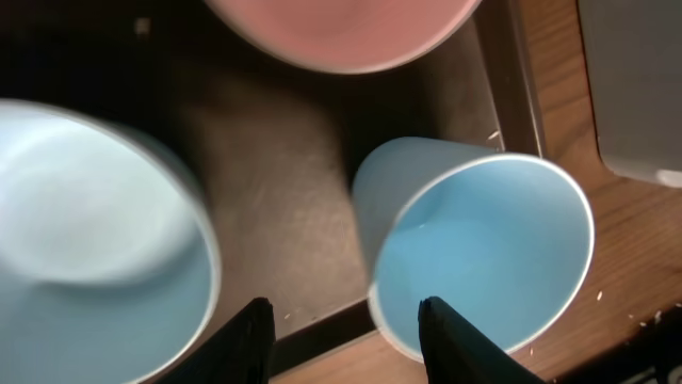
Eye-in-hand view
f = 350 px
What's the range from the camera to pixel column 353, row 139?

6.8 inches

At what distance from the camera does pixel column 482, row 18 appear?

6.4 inches

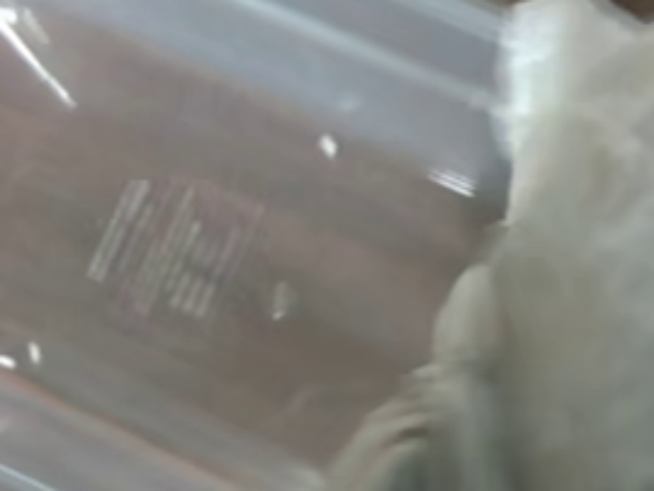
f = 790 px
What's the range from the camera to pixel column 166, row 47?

10.6 inches

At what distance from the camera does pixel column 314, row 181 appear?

10.1 inches

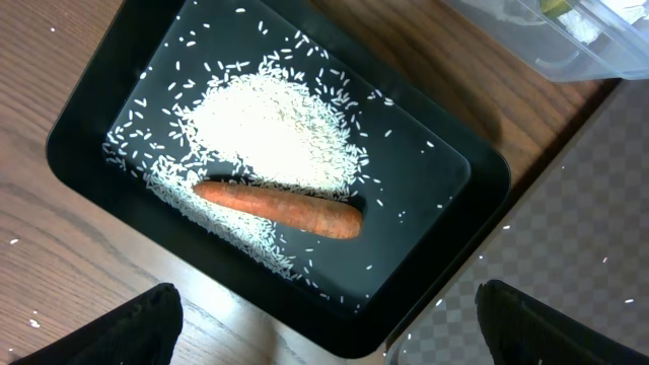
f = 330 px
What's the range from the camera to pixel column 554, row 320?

2.6 inches

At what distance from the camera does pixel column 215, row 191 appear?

9.7 inches

